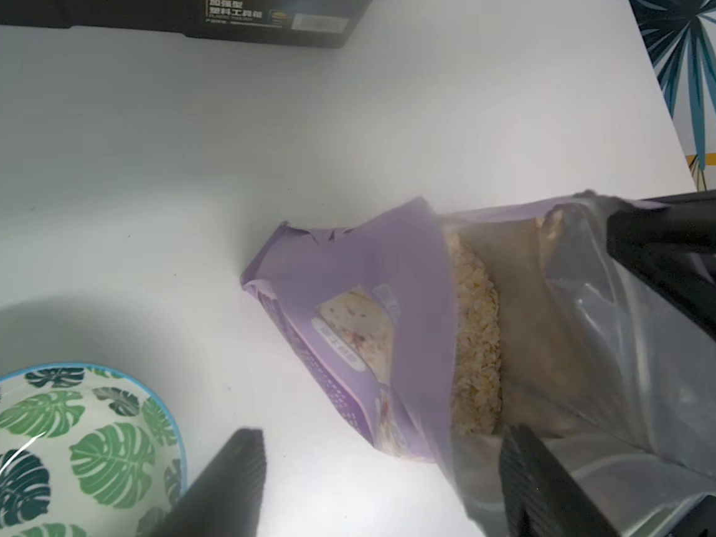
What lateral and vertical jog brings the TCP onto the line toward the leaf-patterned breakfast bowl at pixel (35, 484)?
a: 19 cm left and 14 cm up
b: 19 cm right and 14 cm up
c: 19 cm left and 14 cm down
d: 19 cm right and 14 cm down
c
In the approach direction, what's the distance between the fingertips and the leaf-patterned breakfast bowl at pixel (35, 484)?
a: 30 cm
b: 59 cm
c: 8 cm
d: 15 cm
c
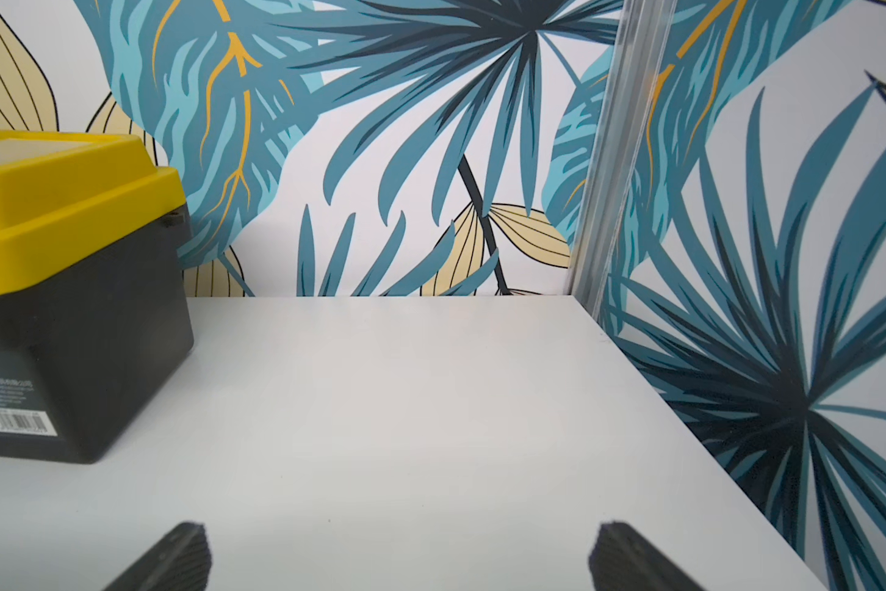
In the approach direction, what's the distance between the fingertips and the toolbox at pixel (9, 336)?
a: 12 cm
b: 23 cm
a
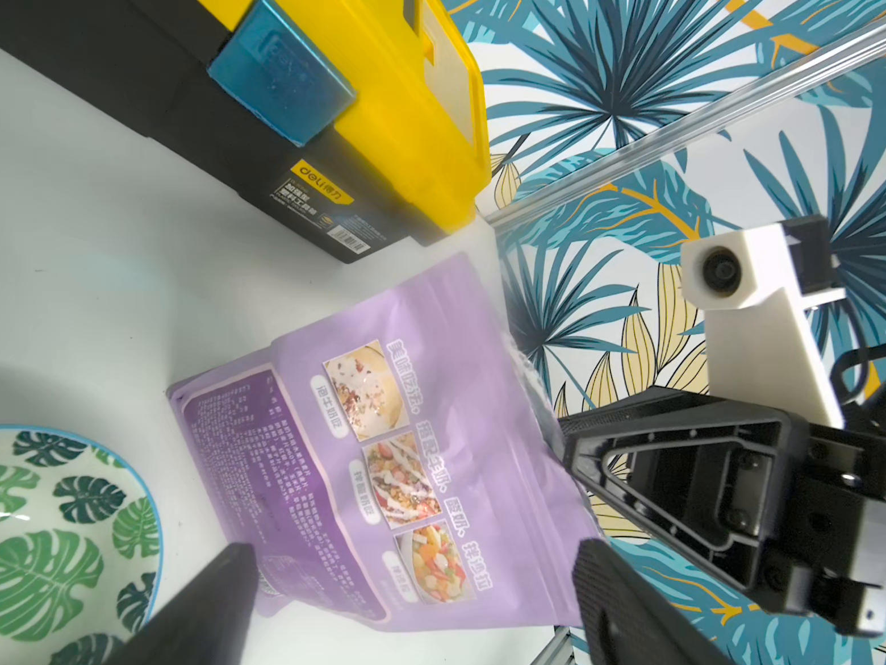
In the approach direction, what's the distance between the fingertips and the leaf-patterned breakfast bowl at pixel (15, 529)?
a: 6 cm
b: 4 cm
a
